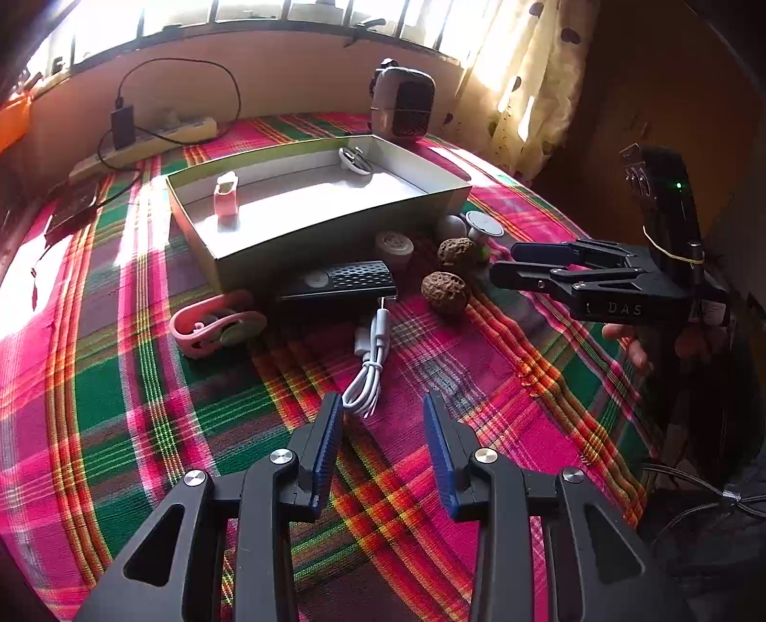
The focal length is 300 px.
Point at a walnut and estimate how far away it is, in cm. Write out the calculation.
Location: (445, 290)
Opposite edges: (421, 287), (468, 298)
Size in pixels = √((468 - 421)² + (298 - 287)²) = 48 px
Actual size ≈ 2.9 cm
Depth = focal length · actual size / size in pixels = 300 · 2.9 / 48 = 18.1 cm
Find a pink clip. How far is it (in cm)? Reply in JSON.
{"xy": [197, 339], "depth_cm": 11.9}
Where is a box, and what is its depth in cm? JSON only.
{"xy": [307, 212], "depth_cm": 22.4}
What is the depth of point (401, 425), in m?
0.133
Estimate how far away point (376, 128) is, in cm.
38.2
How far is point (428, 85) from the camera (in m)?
0.353
